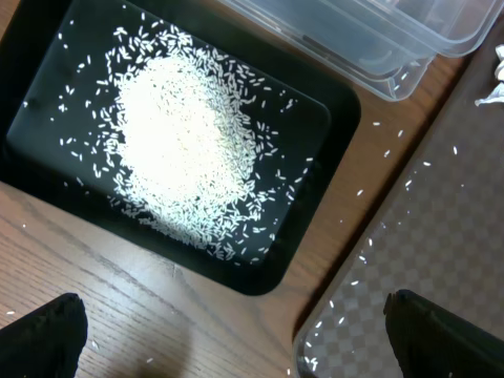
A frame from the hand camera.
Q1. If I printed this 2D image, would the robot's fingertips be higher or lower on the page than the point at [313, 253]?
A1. lower

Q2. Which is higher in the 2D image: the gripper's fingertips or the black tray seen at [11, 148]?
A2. the black tray seen at [11, 148]

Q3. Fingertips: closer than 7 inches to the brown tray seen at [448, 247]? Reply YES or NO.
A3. NO

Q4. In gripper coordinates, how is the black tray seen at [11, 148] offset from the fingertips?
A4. 7.4 inches left, 0.9 inches down and 8.0 inches forward

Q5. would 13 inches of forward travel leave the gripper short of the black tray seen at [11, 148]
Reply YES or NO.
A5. NO

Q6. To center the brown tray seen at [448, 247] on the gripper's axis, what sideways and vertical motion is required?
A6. 8.0 inches right and 4.6 inches down

